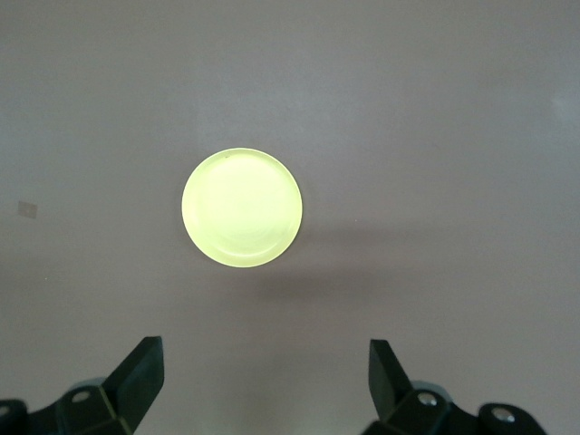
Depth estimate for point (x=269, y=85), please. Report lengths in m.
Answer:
Estimated at 0.532 m.
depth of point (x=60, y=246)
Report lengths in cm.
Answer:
Around 56.9 cm.
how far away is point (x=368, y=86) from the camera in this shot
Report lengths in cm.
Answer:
Depth: 53.1 cm.
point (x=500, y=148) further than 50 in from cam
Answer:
nope
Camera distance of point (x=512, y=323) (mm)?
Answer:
Depth: 579 mm.
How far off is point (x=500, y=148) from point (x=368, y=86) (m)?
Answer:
That's roughly 0.228 m.
